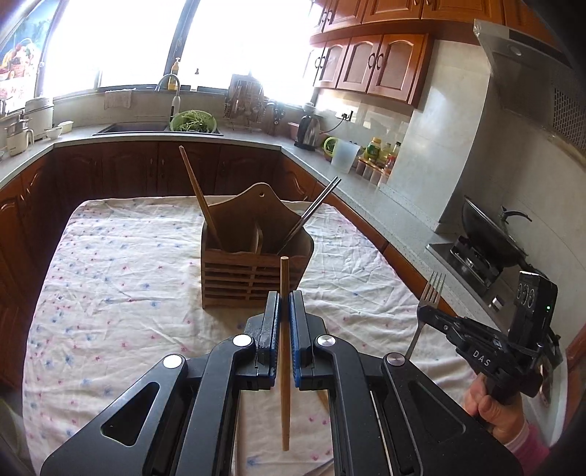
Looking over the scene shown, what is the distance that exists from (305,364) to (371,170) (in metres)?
1.207

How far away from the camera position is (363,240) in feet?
2.098

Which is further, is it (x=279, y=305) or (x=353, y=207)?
(x=353, y=207)

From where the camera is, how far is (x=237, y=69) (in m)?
1.457

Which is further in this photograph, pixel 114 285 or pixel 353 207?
pixel 353 207

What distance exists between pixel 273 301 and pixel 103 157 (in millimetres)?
1343

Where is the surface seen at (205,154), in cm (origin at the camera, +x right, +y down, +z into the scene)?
(-42.5, -48.0, 114.9)

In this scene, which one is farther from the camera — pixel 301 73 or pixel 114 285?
pixel 301 73

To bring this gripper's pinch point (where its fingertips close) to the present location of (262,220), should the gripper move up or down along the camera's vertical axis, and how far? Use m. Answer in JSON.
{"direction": "up", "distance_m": 0.064}

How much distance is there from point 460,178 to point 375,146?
2.217 ft

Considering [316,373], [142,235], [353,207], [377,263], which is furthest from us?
[353,207]

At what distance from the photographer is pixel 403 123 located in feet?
3.509

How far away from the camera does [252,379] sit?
65 millimetres

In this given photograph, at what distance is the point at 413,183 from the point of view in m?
0.857

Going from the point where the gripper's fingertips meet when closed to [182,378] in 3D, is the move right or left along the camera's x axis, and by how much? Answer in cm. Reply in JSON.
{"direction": "left", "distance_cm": 3.3}

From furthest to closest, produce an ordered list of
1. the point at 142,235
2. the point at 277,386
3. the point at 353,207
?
the point at 353,207
the point at 142,235
the point at 277,386

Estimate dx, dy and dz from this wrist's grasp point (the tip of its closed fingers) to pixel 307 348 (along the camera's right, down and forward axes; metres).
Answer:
(0.009, 0.004, -0.056)

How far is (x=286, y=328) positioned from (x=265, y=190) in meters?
0.230

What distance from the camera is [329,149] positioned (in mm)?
1130

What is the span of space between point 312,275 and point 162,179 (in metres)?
1.091

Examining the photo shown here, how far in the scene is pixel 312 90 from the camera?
1.778m

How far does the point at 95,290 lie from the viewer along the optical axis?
27.4cm

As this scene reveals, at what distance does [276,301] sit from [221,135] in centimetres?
129.8

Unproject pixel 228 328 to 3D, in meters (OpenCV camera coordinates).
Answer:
(-0.078, 0.130, 0.310)

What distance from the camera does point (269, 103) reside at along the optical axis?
145.3cm

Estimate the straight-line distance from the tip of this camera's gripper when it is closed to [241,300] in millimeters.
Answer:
221

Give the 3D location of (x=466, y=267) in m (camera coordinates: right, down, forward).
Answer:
(0.609, 0.091, 0.560)
